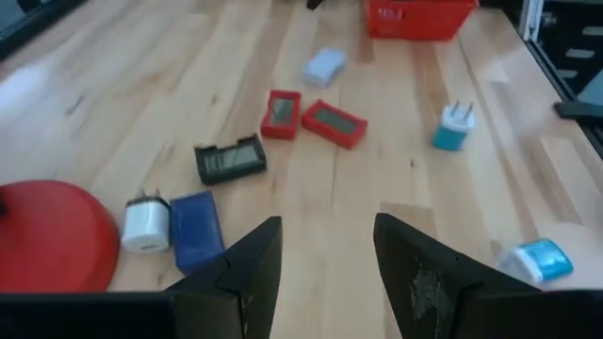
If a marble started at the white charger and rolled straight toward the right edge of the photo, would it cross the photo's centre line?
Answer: yes
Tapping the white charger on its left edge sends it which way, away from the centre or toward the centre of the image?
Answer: toward the centre
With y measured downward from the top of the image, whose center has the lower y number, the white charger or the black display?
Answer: the black display
